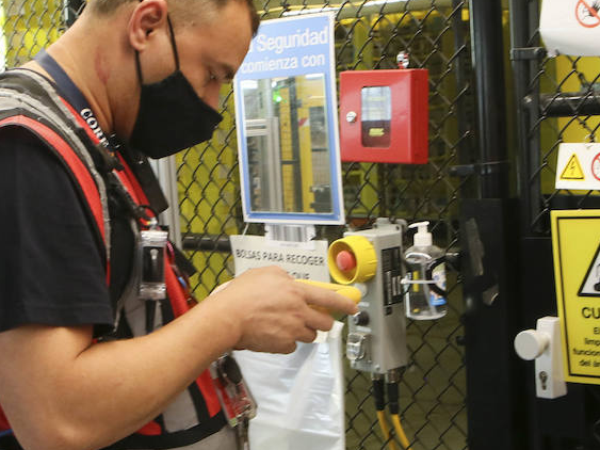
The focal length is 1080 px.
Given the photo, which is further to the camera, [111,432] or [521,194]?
[521,194]

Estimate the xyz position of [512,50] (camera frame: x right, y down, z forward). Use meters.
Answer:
(0.41, -0.34, 2.11)

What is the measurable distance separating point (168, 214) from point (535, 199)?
41.1 inches

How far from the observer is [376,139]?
2.30 meters

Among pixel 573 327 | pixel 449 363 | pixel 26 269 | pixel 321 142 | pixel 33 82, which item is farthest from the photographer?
pixel 449 363

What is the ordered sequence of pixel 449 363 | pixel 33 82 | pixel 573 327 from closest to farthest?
pixel 33 82, pixel 573 327, pixel 449 363

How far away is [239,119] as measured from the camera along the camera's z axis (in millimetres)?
2621

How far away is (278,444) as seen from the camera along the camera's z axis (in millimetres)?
2591

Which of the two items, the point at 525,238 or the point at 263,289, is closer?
the point at 263,289

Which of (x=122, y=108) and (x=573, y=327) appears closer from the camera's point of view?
(x=122, y=108)

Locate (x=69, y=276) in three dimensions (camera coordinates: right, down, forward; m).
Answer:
(-0.28, 0.06, 1.32)

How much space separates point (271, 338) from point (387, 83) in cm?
88

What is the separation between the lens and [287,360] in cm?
254

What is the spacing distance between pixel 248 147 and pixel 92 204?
3.98ft

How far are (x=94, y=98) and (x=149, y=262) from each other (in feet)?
0.93

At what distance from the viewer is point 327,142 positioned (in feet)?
7.95

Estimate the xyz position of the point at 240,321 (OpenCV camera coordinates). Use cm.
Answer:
(-8, 13, 148)

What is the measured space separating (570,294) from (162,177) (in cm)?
117

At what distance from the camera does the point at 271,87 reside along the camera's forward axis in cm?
254

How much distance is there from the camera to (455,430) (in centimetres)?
602

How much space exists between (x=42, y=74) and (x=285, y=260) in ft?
3.41

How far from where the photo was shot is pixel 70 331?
4.35ft

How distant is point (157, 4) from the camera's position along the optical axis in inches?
63.4
